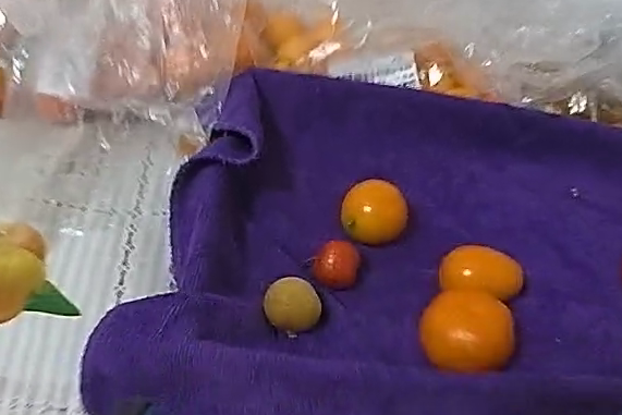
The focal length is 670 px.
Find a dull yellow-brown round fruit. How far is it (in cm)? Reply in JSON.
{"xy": [292, 304], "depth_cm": 29.6}
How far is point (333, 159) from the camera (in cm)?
39.7
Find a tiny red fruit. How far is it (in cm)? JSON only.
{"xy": [339, 260], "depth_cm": 32.0}
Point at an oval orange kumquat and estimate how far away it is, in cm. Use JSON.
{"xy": [480, 271], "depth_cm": 32.4}
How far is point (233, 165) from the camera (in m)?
0.333
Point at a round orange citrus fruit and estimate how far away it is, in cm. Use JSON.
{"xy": [374, 211], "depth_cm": 34.0}
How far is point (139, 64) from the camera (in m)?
0.364
